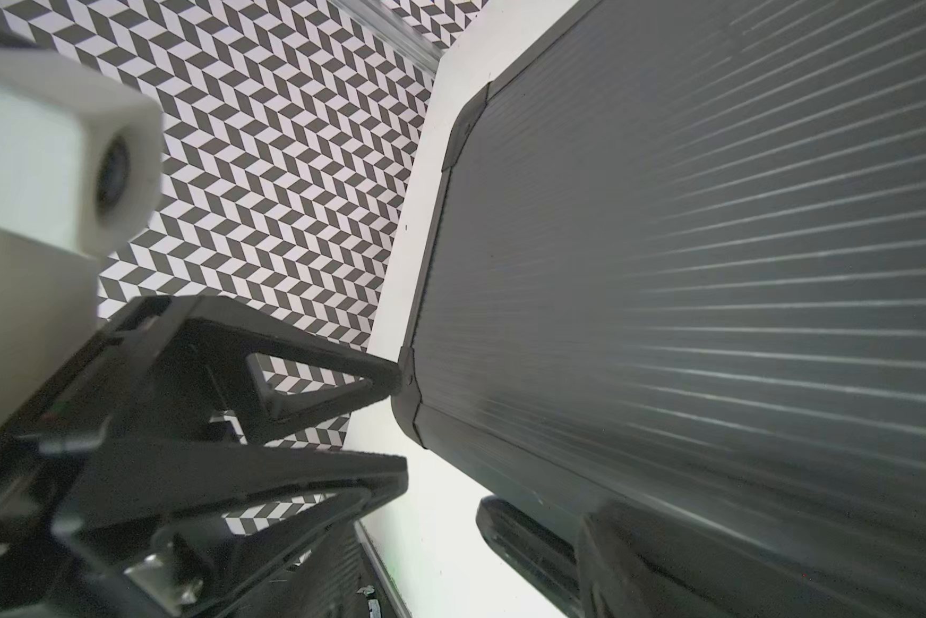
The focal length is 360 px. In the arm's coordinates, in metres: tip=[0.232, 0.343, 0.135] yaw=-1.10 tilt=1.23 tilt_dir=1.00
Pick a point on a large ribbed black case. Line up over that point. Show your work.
Large ribbed black case: at (665, 350)
Where the gripper would land: (542, 530)
Offset right in the picture ≈ 0.052 m
Offset up in the picture ≈ 0.042 m
Picture right, in the arm's axes = (cos(yaw), sin(yaw)) = (cos(-1.10), sin(-1.10)) = (0.454, -0.891)
Picture up, in the arm's axes = (-sin(yaw), cos(yaw)) = (0.891, 0.454)
Move = offset right × picture right + offset up × picture up = 0.052 × (0.454, -0.891) + 0.042 × (0.891, 0.454) = (0.061, -0.027) m
Target = tip + move = (0.232, 0.343) + (0.061, -0.027) = (0.293, 0.316) m
Length of the move = √(0.061² + (-0.027)²) = 0.067 m
Lined up before the move (within 0.02 m)? 0.067 ≥ 0.02, so no
